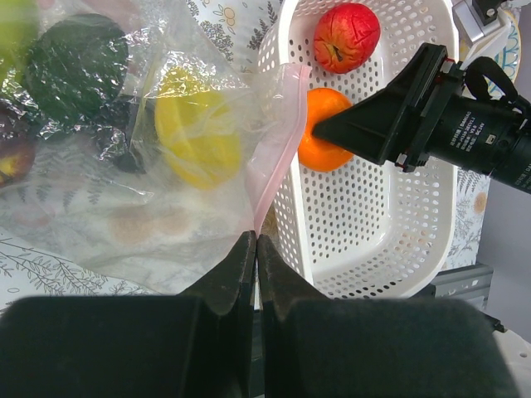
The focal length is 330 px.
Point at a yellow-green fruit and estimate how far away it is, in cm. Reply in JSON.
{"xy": [194, 122], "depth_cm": 23.4}
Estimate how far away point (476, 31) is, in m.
0.46
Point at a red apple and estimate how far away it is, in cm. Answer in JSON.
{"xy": [347, 31], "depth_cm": 31.5}
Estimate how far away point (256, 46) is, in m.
0.34
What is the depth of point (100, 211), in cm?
29.5
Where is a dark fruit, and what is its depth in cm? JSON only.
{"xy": [76, 70], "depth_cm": 23.8}
